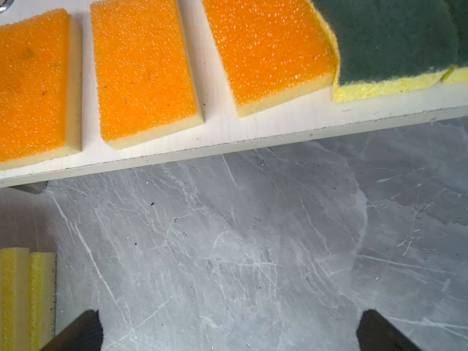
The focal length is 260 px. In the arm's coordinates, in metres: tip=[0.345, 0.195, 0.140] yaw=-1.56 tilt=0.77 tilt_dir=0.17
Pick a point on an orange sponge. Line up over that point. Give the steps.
Orange sponge: at (146, 96)
Where the gripper would land: (258, 291)
Gap right in the picture ≈ -0.069 m
Gap up in the picture ≈ 0.123 m
Picture right, in the arm's axes = (cos(yaw), sin(yaw)) = (cos(-1.56), sin(-1.56)) = (0.011, -1.000)
Picture up, in the arm's axes = (-sin(yaw), cos(yaw)) = (1.000, 0.011)
Move = gap right × picture right + gap up × picture up = -0.069 × (0.011, -1.000) + 0.123 × (1.000, 0.011) = (0.122, 0.070) m
New position = tip + move = (0.345, 0.195) + (0.122, 0.070) = (0.467, 0.265) m
Distance to move = √(0.122² + 0.070²) = 0.141 m
Lined up before the move (within 0.02 m)? 0.141 ≥ 0.02, so no
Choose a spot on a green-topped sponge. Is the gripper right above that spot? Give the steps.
Green-topped sponge: at (384, 18)
Where the gripper would land: (258, 291)
Gap right in the picture ≈ 0.088 m
Gap up in the picture ≈ 0.158 m
Picture right, in the arm's axes = (cos(yaw), sin(yaw)) = (cos(-1.56), sin(-1.56)) = (0.011, -1.000)
Picture up, in the arm's axes = (-sin(yaw), cos(yaw)) = (1.000, 0.011)
Move = gap right × picture right + gap up × picture up = 0.088 × (0.011, -1.000) + 0.158 × (1.000, 0.011) = (0.159, -0.086) m
New position = tip + move = (0.345, 0.195) + (0.159, -0.086) = (0.504, 0.109) m
Distance to move = √(0.159² + (-0.086)²) = 0.181 m
Lined up (within 0.02 m)? 0.181 ≥ 0.02, so no
